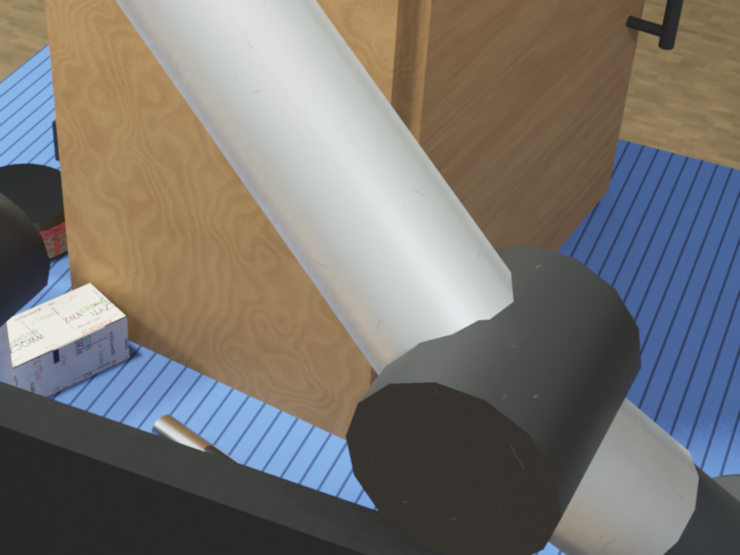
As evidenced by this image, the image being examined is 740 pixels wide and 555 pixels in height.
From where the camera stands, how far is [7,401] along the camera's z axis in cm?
53.6

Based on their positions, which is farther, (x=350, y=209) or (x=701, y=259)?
(x=701, y=259)

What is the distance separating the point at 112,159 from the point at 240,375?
15.9cm

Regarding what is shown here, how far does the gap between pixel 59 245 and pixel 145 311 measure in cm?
11.8

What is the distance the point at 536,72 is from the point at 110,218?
27.8cm

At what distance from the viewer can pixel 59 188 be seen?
1.03m

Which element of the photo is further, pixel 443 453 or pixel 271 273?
pixel 271 273

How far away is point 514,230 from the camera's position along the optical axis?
0.95 m

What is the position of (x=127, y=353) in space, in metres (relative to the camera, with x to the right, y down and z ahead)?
(-0.158, 0.049, 0.945)

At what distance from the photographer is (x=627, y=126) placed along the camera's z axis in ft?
9.04

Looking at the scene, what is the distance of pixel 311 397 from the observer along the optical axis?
895 mm

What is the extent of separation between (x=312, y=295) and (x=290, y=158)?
41.4 centimetres

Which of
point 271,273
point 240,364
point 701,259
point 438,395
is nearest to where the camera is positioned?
point 438,395

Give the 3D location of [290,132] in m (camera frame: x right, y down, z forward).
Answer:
(-0.024, -0.044, 0.435)

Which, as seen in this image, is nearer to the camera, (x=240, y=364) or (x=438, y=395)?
(x=438, y=395)

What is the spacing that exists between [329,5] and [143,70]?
0.14m

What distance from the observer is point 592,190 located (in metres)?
1.09

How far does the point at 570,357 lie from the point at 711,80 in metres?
2.60

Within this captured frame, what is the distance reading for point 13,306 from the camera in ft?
2.30

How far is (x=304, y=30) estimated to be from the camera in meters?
0.44

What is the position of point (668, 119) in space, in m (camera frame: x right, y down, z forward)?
(0.574, -0.304, 2.783)

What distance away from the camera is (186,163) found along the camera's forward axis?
2.770 feet

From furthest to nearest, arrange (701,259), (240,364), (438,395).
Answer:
(701,259)
(240,364)
(438,395)
